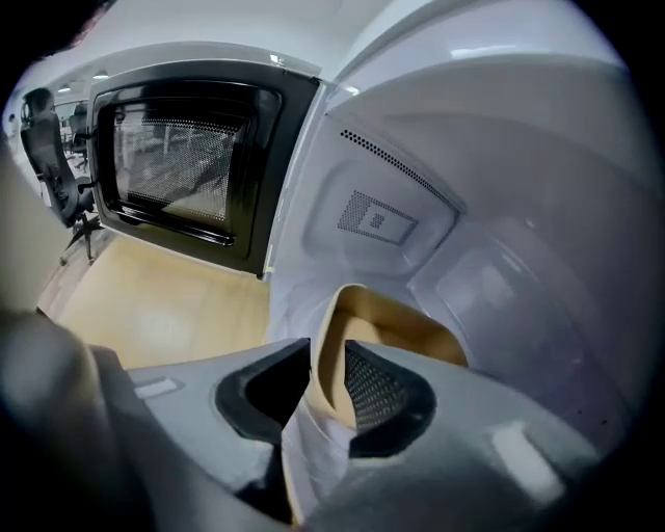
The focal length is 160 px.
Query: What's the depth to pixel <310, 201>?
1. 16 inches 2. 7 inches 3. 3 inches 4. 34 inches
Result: 2.
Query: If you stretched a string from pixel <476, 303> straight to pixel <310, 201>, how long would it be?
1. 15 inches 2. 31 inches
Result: 1.
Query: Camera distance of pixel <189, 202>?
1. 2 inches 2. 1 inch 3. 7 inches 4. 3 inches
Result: 3.
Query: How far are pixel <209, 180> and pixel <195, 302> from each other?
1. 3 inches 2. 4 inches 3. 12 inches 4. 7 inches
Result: 4.
